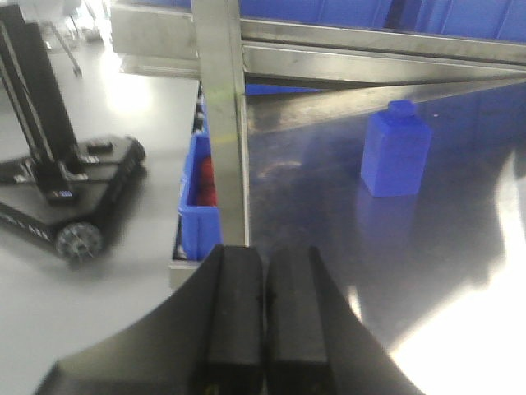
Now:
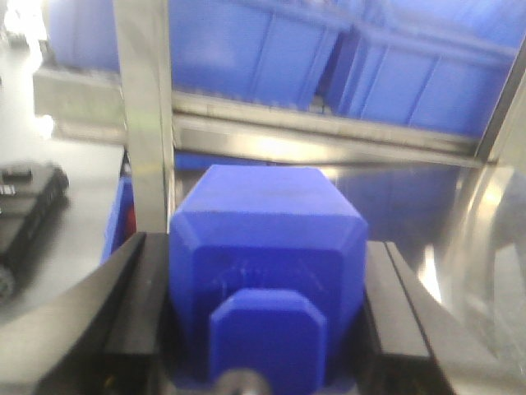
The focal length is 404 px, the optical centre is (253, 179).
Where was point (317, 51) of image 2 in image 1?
out of view
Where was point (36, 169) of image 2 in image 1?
[116, 141]
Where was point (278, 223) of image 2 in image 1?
out of view
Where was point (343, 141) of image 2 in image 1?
[423, 59]
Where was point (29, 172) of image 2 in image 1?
[109, 144]
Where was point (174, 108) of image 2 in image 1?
[243, 35]
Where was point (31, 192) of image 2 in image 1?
[112, 160]
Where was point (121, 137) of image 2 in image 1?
[193, 71]
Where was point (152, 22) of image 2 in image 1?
out of view
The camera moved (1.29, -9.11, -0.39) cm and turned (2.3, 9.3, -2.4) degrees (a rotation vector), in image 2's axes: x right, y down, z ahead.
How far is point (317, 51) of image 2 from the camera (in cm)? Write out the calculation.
Match in image 1: out of view, so can't triangulate
Depth ≈ 71.5 cm
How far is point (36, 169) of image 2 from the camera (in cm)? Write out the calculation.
Match in image 1: (116, 141)
Lens distortion: small
Corrected for the turn = (116, 141) rotated by (-2.3, -9.3, 2.4) degrees = (40, 148)
Parallax in y = 148 - 169 = -21 px
Pixels from centre = 148 - 179 = -31 px
Depth = (focal length * move down - pixels from centre * move ahead) / parallax = (404 * (-9.11) - (-31) * (-0.39)) / (-21) = (-3680.44 - 12.09) / (-21) = -3692.53 / (-21) = 175.8 cm
